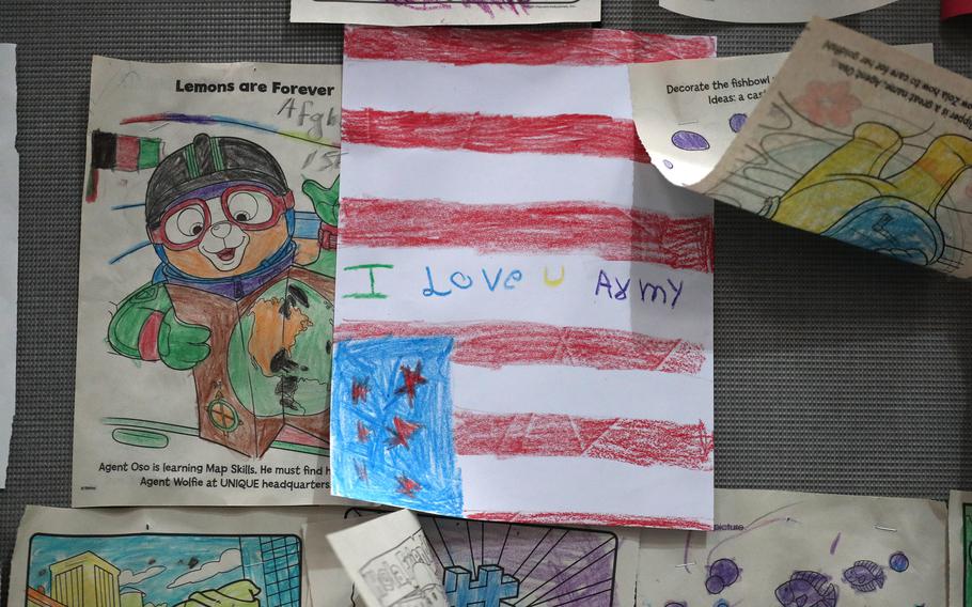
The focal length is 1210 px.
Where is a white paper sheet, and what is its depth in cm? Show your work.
Position in the image: (519, 284)
Endpoints: (472, 36), (562, 519)
Apparent span = √((562 - 472)² + (519 - 36)²) = 491 px
Physical span ≈ 28.1 cm
Distance from the camera = focal length × physical span / apparent span = 1210 × 28.1 / 491 = 69.2 cm
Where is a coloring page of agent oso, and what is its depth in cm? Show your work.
Position in the image: (207, 285)
Endpoints: (198, 503), (217, 64)
Apparent span = √((217 - 198)² + (503 - 64)²) = 439 px
Physical span ≈ 25.2 cm
Distance from the camera = focal length × physical span / apparent span = 1210 × 25.2 / 439 = 69.5 cm
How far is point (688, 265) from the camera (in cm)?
69.9
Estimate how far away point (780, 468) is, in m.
0.704
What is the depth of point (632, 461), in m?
0.691
